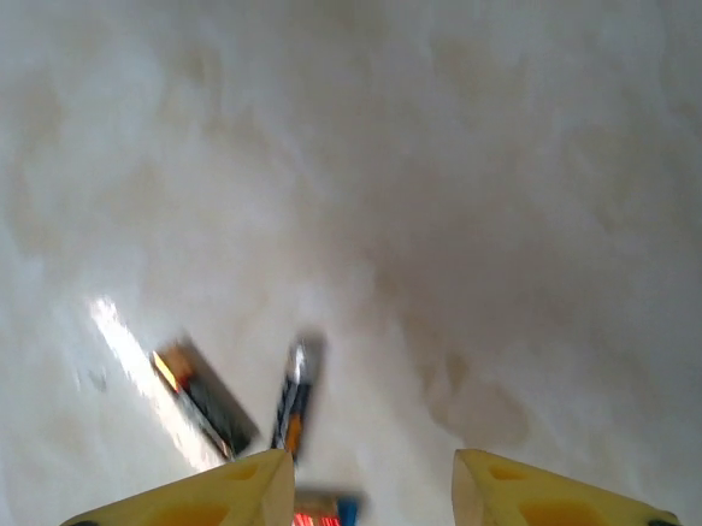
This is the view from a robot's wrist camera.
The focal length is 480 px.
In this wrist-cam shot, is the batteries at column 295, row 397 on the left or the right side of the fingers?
left
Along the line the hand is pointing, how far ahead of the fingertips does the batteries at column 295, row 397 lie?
0.054 m
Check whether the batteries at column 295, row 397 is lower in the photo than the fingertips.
no
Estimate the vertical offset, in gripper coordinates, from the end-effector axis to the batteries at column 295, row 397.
down 0.023 m
